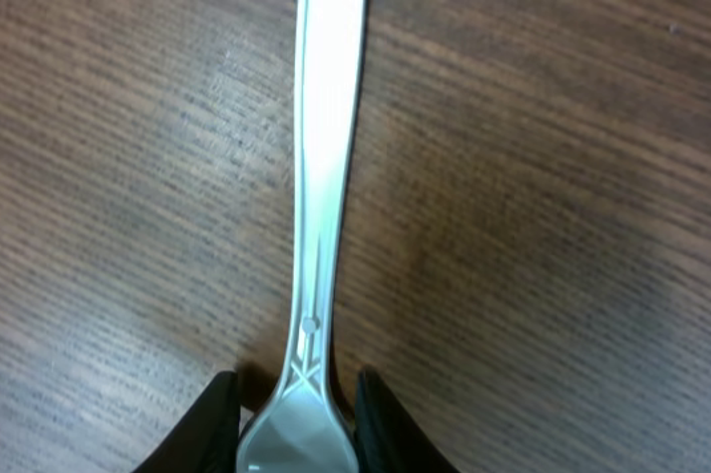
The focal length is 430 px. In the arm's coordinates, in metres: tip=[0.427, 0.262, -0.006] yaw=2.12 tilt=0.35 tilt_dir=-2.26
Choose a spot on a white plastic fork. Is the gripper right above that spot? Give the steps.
White plastic fork: pixel (294, 445)
Where the gripper would land: (299, 389)
Offset right in the image ≈ -0.001 m
Offset up in the image ≈ -0.015 m
Image right, in the arm's axes = (cos(yaw), sin(yaw)) = (cos(2.12), sin(2.12)) = (-0.522, 0.853)
Image up, in the arm's axes = (-sin(yaw), cos(yaw)) = (-0.853, -0.522)
Move = offset right × image right + offset up × image up = -0.001 × (-0.522, 0.853) + (-0.015) × (-0.853, -0.522) = (0.013, 0.007) m
New position = tip + move = (0.427, 0.262) + (0.013, 0.007) = (0.440, 0.269) m
Distance to move = √(0.013² + 0.007²) = 0.015 m
Lined up (within 0.02 m)? 0.015 < 0.02, so yes
